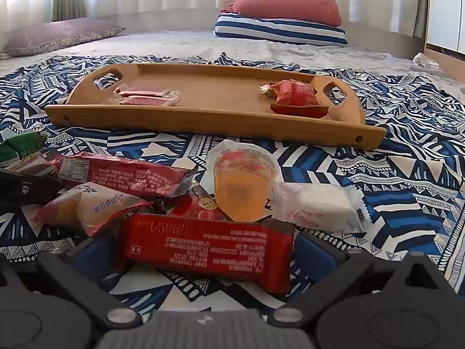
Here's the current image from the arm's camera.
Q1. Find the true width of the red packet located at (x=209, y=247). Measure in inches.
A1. About 1.0 in.

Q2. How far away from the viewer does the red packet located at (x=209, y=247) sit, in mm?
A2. Looks like 130 mm.

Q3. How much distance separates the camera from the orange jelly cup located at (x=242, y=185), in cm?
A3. Estimated at 17.0 cm.

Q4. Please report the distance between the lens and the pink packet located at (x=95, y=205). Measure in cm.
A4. 15.2 cm.

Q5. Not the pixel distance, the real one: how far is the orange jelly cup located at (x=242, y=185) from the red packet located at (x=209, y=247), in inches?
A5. About 2.0 in apart.

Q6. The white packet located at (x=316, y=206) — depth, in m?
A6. 0.158 m from the camera.

